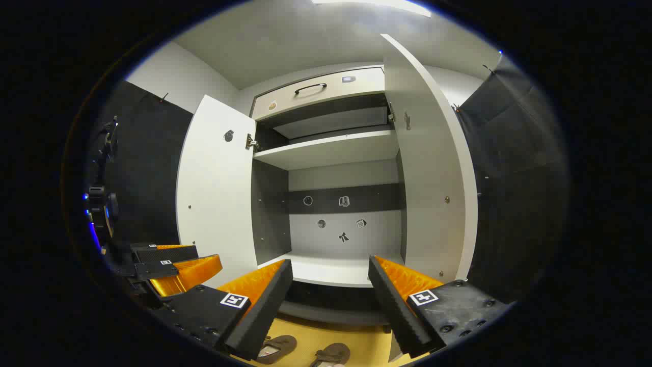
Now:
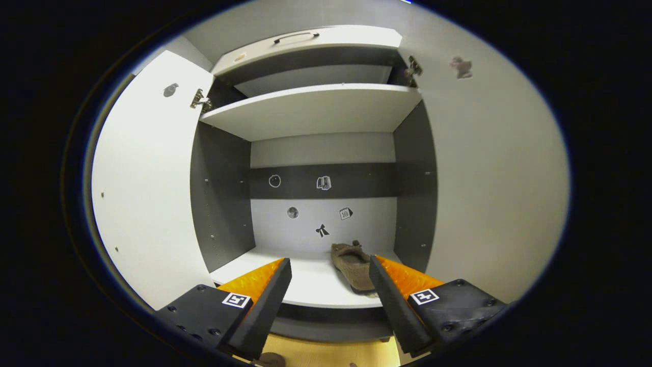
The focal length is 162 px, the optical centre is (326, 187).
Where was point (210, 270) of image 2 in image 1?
[258, 264]
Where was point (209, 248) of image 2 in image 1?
[261, 250]
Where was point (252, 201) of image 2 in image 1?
[291, 215]
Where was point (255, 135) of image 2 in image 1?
[291, 166]
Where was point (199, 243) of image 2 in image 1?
[254, 245]
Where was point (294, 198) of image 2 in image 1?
[322, 213]
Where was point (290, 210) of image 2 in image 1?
[319, 222]
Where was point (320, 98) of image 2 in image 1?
[334, 145]
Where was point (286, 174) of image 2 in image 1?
[316, 195]
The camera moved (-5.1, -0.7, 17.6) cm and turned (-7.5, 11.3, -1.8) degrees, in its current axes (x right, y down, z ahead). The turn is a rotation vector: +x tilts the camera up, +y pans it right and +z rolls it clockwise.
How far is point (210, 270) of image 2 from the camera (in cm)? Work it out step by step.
Match in image 1: (258, 264)
Lens distortion: too large to triangulate
Depth by eye: about 28.4 cm
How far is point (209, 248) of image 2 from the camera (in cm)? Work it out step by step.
Match in image 1: (261, 250)
Lens distortion: too large to triangulate
Depth by eye: about 30.4 cm
